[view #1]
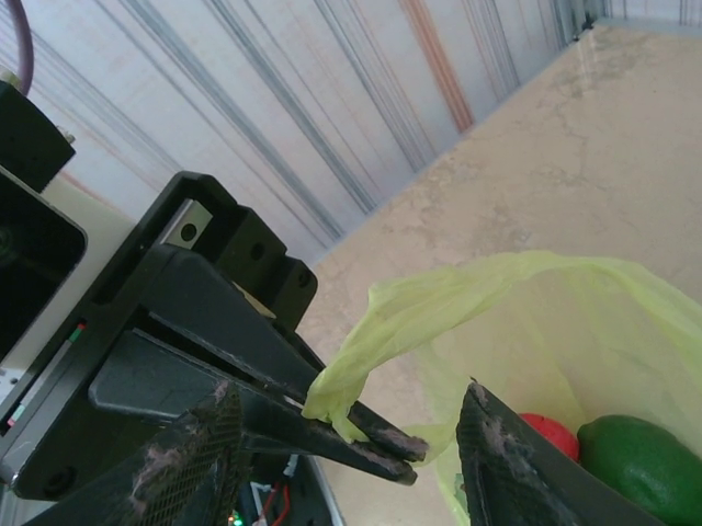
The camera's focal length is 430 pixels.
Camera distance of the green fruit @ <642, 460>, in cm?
29.7 cm
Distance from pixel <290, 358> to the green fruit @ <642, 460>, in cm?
31.2 cm
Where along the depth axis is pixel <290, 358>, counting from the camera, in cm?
10.7 cm
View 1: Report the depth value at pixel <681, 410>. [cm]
34.2 cm
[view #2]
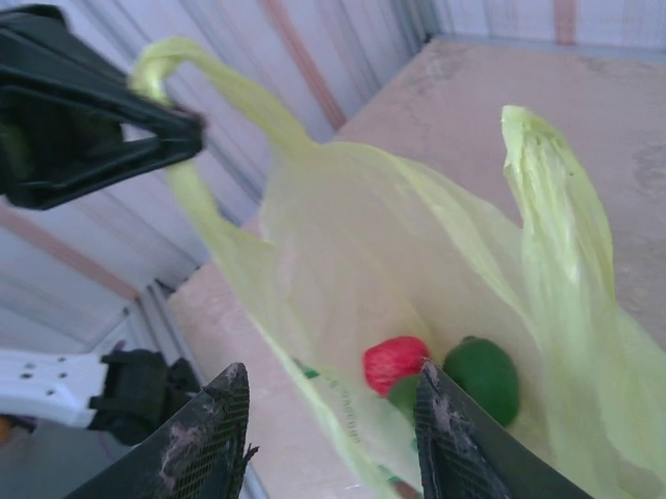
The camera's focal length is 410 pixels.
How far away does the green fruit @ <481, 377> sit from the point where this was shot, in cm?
34.8 cm
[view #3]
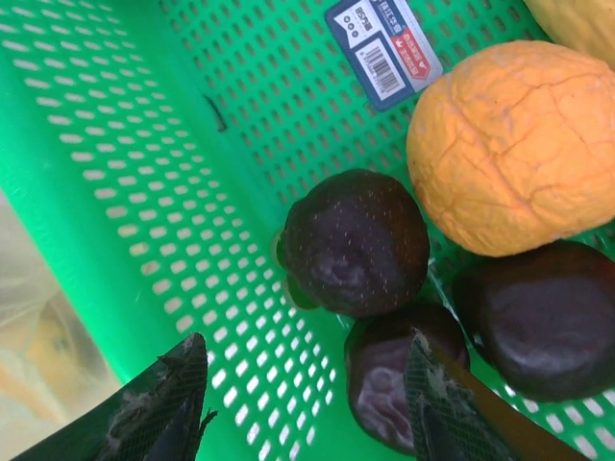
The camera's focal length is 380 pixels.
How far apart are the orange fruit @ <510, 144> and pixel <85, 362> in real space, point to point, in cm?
24.3 cm
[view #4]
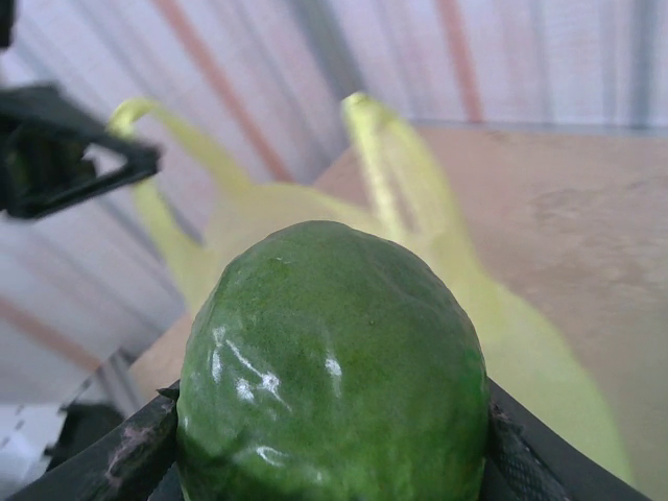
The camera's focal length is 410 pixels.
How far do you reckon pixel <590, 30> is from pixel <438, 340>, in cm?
64.3 cm
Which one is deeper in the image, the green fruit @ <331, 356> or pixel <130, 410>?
pixel <130, 410>
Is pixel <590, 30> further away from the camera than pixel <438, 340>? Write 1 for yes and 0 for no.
1
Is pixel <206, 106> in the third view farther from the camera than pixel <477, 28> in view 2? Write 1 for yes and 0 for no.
0
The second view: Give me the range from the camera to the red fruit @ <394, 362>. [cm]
39.9 cm
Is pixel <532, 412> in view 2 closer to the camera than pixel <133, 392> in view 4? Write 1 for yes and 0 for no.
1
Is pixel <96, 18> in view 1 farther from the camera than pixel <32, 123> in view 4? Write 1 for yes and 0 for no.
1
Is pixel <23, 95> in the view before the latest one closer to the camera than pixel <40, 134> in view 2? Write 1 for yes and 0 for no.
1
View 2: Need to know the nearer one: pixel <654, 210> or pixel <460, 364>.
pixel <460, 364>
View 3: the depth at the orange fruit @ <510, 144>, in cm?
11.2 cm
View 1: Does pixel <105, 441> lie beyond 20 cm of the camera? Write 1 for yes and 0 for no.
0
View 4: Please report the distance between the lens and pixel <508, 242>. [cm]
53.0 cm
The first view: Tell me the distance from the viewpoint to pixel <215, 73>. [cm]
56.2 cm
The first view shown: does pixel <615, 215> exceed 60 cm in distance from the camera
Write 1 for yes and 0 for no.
0
